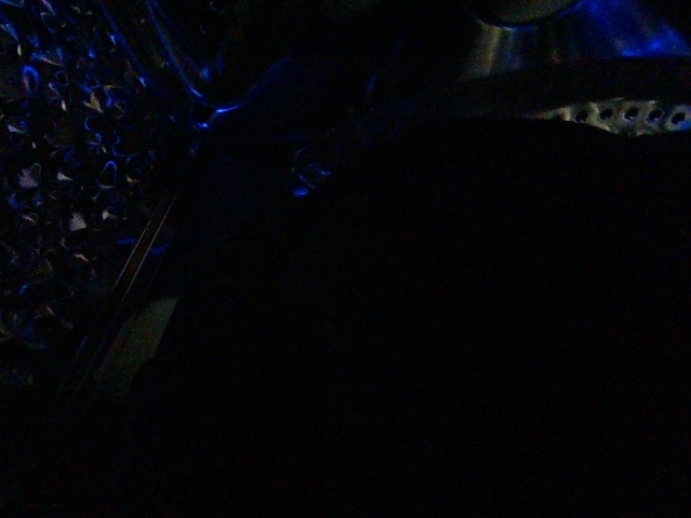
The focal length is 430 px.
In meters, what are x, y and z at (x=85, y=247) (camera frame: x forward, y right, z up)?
(0.249, -0.151, 0.010)

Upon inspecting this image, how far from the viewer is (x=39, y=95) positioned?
234mm

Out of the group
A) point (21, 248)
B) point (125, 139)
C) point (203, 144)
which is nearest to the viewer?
point (21, 248)

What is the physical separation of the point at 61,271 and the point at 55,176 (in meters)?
0.054

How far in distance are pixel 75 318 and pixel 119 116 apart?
13.9 cm

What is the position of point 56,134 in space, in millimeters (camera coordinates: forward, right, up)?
(242, -164, 74)

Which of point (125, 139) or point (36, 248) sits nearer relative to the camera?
point (36, 248)

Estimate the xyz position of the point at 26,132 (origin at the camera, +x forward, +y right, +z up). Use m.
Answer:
(0.227, -0.169, 0.071)

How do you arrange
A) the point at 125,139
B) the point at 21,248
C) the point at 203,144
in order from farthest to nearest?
the point at 203,144
the point at 125,139
the point at 21,248

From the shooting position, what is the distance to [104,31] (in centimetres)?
28.0

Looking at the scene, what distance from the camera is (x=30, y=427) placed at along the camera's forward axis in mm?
202

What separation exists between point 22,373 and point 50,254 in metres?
0.063

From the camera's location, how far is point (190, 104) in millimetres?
350

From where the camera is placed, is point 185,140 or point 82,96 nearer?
point 82,96

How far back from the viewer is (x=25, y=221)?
220 mm

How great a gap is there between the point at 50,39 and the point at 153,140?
0.286 ft

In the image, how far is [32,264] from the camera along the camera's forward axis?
0.724 feet

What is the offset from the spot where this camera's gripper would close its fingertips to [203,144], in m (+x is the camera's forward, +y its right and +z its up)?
(0.270, -0.133, 0.123)

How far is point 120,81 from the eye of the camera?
291 millimetres

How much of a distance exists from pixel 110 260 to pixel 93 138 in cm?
7.6

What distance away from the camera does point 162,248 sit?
0.296 m

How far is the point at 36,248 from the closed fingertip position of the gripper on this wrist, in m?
0.212

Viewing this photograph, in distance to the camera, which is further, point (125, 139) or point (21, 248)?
point (125, 139)

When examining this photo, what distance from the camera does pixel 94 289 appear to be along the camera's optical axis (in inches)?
9.85
